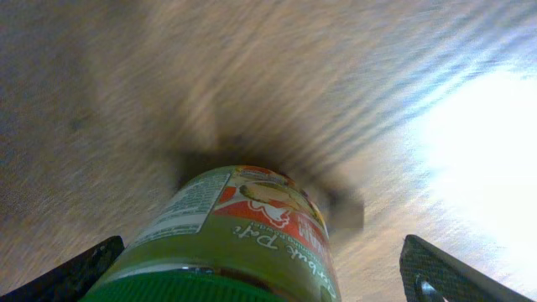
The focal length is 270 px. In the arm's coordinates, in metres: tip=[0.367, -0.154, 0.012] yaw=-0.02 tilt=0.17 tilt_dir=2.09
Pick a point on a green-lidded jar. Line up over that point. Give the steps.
Green-lidded jar: at (232, 247)
Where the gripper would land: (270, 217)
Gap right in the picture ≈ -0.005 m
Gap up in the picture ≈ 0.022 m, ignoring height (the point only appears below the landing spot because of the viewpoint)
Picture right, in the arm's axes = (cos(yaw), sin(yaw)) = (cos(-0.02), sin(-0.02)) = (1.000, -0.020)
Picture up, in the arm's axes = (-sin(yaw), cos(yaw)) = (0.020, 1.000)
Move = gap right × picture right + gap up × picture up = -0.005 × (1.000, -0.020) + 0.022 × (0.020, 1.000) = (-0.005, 0.022) m
Target = tip + move = (0.367, -0.154) + (-0.005, 0.022) = (0.362, -0.132) m
Distance to move = √((-0.005)² + 0.022²) = 0.023 m
Lined up before moving (within 0.02 m)? 0.023 ≥ 0.02, so no
